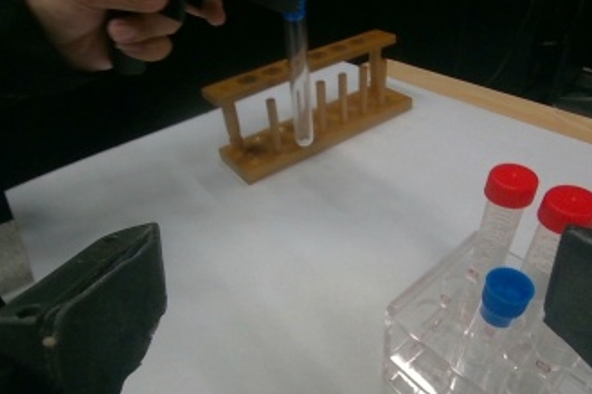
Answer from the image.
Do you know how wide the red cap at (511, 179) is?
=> Somewhere near 20 mm.
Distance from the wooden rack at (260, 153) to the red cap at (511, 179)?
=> Close to 292 mm.
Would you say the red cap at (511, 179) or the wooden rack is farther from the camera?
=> The wooden rack.
